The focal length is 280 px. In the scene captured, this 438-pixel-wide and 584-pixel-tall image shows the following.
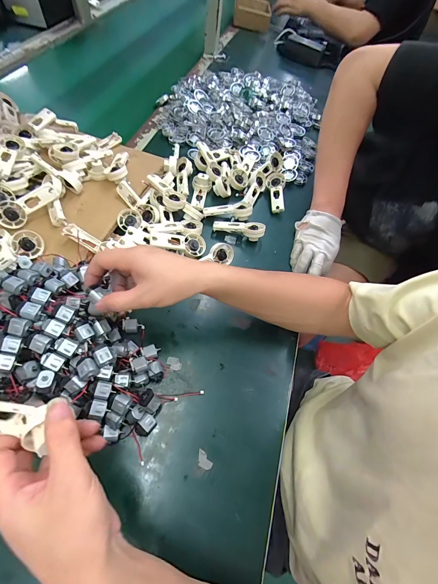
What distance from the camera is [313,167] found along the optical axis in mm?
637

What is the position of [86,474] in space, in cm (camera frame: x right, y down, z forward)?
(-9.5, 13.1, 20.0)

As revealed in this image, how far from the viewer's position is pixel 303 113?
28.55 inches

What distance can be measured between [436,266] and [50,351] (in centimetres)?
101.7

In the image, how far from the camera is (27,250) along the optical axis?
402 millimetres

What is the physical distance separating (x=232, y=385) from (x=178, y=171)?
429mm

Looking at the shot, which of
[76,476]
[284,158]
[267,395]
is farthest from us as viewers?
[284,158]

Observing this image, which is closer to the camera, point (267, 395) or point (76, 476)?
point (76, 476)

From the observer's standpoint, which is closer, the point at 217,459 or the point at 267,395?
the point at 217,459

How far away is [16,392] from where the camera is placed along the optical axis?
31.4 cm

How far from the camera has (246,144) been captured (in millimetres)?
635

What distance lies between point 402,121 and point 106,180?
633 millimetres

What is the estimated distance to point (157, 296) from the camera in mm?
305

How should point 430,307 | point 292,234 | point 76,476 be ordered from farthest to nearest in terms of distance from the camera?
point 292,234, point 430,307, point 76,476

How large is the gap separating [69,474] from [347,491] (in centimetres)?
25.8

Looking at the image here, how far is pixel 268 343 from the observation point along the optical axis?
0.42 meters

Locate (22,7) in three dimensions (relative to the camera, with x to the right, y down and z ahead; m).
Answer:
(-0.553, -0.801, 0.783)

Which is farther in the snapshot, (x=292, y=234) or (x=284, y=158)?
(x=284, y=158)

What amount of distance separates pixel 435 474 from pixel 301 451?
0.704 feet

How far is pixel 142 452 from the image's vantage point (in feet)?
1.08

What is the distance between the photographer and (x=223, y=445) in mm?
344

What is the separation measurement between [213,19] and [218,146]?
1.529ft

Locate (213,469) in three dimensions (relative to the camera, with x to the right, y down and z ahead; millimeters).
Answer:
(-7, 210, 329)
